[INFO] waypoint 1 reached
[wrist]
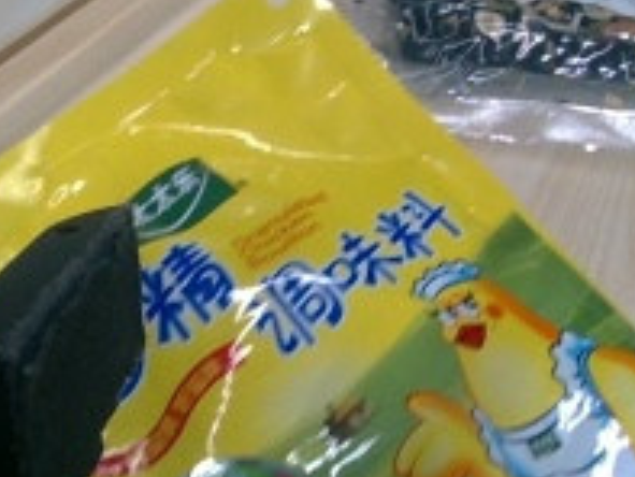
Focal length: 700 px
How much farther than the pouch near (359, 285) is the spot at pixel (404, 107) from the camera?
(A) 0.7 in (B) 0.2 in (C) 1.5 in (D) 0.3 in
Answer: (C) 1.5 in
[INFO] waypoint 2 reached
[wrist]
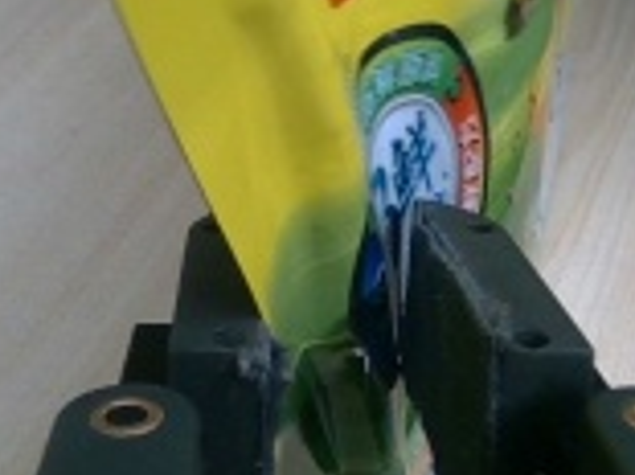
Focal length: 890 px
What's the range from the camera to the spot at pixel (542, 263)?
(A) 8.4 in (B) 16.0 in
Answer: (A) 8.4 in
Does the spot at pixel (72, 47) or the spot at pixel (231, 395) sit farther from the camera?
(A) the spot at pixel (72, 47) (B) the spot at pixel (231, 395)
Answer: (A) the spot at pixel (72, 47)
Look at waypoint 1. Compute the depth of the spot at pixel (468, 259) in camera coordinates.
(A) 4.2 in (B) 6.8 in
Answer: (B) 6.8 in
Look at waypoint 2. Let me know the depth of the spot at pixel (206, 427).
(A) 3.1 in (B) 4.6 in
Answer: (A) 3.1 in
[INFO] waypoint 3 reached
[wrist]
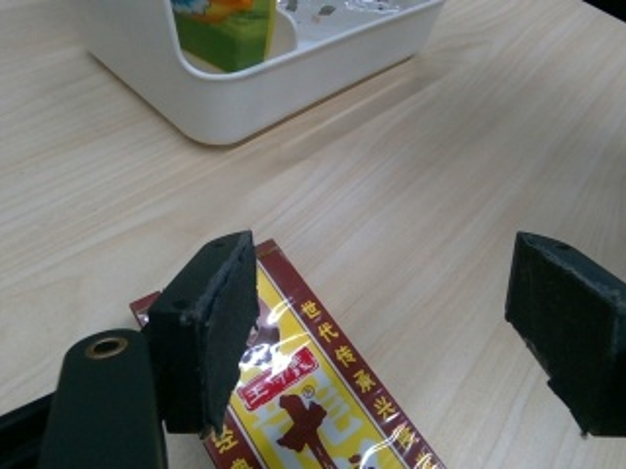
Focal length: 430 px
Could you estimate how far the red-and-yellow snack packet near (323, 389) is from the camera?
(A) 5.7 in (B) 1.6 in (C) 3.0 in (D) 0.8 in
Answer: (A) 5.7 in
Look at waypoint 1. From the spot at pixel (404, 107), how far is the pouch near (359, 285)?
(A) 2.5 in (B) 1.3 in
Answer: (A) 2.5 in
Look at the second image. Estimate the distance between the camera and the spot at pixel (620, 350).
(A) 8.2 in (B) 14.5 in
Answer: (A) 8.2 in
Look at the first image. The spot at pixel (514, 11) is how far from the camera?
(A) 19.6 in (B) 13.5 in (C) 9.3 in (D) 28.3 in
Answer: (C) 9.3 in
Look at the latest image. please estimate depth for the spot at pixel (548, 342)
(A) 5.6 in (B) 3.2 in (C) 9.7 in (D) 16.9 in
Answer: (B) 3.2 in
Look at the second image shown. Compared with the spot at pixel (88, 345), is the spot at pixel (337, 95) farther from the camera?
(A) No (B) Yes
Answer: (A) No
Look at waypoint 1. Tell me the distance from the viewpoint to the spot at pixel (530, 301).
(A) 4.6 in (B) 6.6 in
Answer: (B) 6.6 in
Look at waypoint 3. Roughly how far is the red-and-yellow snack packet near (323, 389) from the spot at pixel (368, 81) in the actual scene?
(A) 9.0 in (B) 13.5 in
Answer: (A) 9.0 in
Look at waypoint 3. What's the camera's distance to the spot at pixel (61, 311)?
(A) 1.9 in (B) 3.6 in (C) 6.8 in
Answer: (C) 6.8 in
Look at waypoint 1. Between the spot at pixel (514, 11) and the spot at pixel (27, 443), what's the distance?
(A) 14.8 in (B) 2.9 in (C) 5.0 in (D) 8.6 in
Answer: (D) 8.6 in
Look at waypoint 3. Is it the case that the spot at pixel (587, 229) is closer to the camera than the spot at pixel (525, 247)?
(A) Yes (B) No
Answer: (B) No
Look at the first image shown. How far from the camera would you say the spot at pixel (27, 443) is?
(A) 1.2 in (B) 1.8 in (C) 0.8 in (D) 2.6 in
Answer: (D) 2.6 in
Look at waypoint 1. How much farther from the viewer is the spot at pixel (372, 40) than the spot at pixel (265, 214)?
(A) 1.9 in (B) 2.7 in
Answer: (A) 1.9 in
